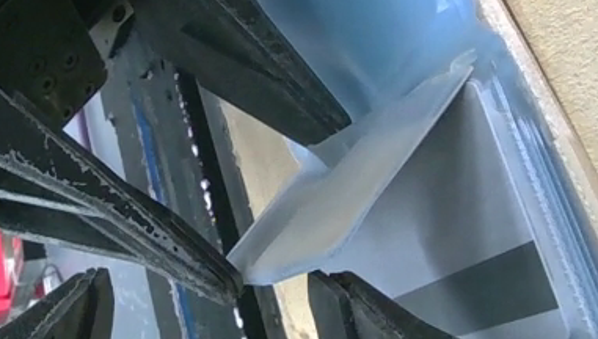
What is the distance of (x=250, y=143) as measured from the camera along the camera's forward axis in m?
0.269

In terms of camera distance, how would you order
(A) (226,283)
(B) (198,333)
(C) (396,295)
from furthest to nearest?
(B) (198,333), (C) (396,295), (A) (226,283)

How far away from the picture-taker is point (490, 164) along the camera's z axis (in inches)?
5.80

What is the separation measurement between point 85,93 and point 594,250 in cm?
14.4

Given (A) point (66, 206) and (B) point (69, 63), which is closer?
(A) point (66, 206)

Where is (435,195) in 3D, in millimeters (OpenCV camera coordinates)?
(31, 6, 165)

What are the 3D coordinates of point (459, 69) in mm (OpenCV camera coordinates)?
(35, -22, 154)

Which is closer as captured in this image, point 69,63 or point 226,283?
point 226,283

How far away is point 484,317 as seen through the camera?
0.507 ft

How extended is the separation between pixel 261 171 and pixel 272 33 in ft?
0.335

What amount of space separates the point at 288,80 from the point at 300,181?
0.032 metres

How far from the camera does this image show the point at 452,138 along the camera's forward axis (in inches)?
6.17

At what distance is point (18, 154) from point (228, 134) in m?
0.151

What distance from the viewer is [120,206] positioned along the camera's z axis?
0.152 m

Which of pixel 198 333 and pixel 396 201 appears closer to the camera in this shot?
pixel 396 201

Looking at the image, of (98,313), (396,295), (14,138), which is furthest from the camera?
(396,295)

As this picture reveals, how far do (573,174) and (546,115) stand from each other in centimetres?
1.3

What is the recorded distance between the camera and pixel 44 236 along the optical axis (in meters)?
0.183

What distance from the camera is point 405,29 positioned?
0.167 metres

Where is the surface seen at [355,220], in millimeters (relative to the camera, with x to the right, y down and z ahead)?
(11, 10, 142)

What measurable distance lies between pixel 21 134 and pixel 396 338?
0.302 feet

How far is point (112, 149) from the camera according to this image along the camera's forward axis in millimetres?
435

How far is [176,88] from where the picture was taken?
0.326 m
